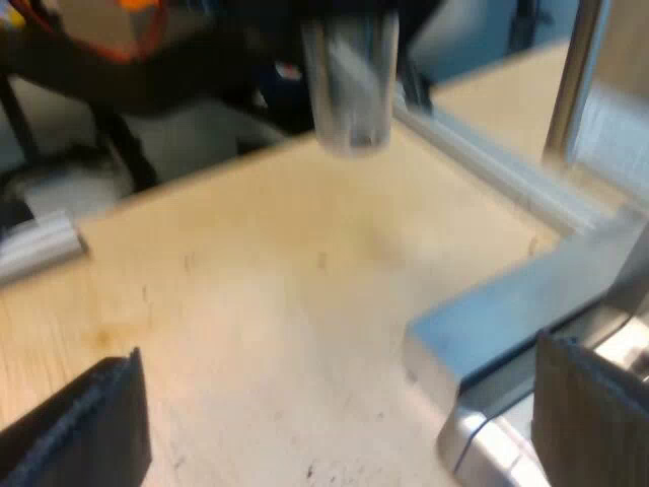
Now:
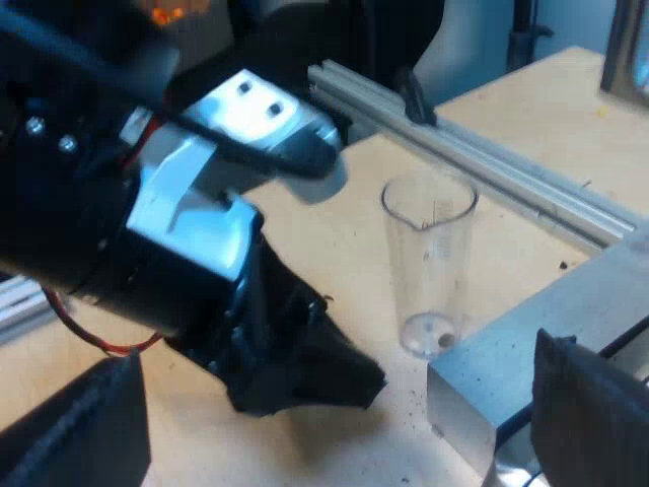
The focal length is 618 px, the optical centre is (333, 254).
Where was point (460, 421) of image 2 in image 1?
[431, 371]
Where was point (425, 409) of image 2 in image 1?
[402, 357]
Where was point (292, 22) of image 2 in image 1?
out of view
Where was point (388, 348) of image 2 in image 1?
[375, 306]
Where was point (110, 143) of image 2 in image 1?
moved
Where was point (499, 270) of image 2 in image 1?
[477, 246]
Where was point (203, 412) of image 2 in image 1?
[212, 347]
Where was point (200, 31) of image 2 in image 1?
out of view
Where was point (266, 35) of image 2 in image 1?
out of view
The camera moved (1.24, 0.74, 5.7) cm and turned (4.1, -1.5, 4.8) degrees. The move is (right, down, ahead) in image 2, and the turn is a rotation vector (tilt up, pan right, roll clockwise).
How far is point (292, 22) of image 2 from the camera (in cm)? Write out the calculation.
Same point in image 1: out of view, so can't triangulate
Depth ≈ 109.7 cm
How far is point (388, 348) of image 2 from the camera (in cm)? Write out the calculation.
Same point in image 1: (375, 306)
Lens distortion: small
Corrected for the turn = (375, 306) rotated by (-4.1, 1.5, -4.8) degrees = (398, 347)
Disparity in x = 398 − 388 = 10 px
Pixels from centre = 398 − 333 = 65 px
Depth = (focal length × move right − pixels from centre × move ahead) / disparity = (618 × 1.24 − 65 × 5.7) / 10 = (766.32 − 370.5) / 10 = 395.82 / 10 = 39.6 cm
